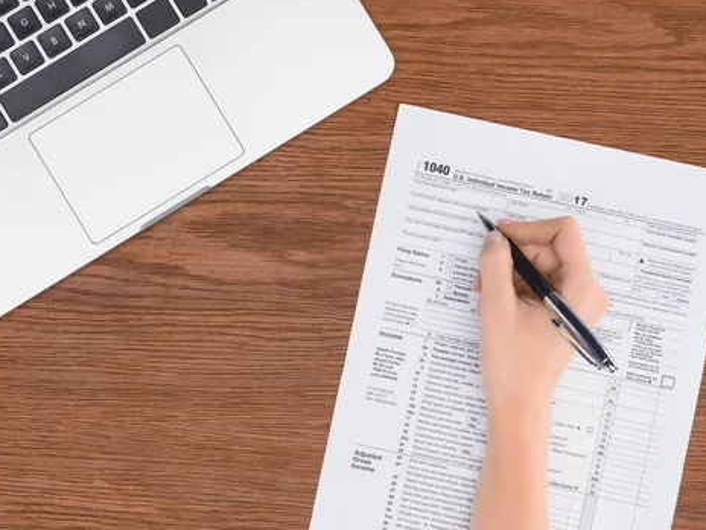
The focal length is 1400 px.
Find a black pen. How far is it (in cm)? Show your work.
Location: (559, 308)
Edge pixels: (481, 213), (610, 372)
Apparent size = √((610 − 481)² + (372 − 213)²) = 205 px
True size ≈ 12.2 cm
Distance = focal length × true size ÷ apparent size = 1400 × 12.2 ÷ 205 = 83.3 cm
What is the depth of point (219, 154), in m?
0.857
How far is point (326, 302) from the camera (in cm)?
87.5
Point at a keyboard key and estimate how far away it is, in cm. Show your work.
Location: (72, 70)
Edge pixels: (5, 110), (139, 29)
Apparent size = √((139 − 5)² + (110 − 29)²) = 157 px
True size ≈ 9.5 cm
Distance = focal length × true size ÷ apparent size = 1400 × 9.5 ÷ 157 = 84.7 cm
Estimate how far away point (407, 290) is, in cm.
87.5
